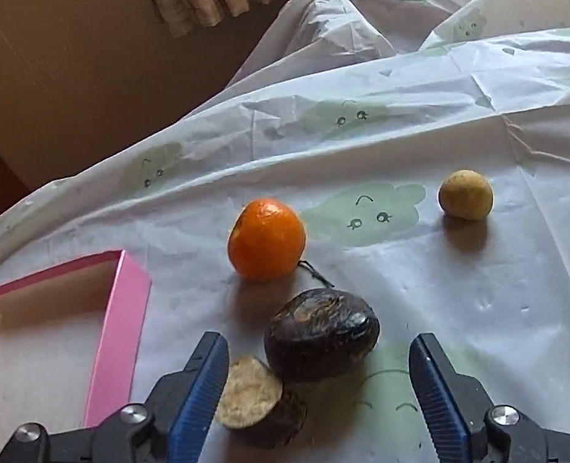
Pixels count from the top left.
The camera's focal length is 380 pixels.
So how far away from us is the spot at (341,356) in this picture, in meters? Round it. The distance between the lens and the spot at (341,356) is 0.13 m.
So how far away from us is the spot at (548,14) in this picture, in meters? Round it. The distance between the lens and the spot at (548,14) is 0.33 m.
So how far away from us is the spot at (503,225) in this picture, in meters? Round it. The distance between the lens and the spot at (503,225) is 0.16 m.
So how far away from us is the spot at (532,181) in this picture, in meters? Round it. The distance between the lens and the spot at (532,181) is 0.17 m.
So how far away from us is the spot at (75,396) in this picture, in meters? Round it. The distance between the lens and the spot at (75,396) is 0.18 m.
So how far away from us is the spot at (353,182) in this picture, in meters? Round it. The distance between the lens and the spot at (353,182) is 0.22 m.
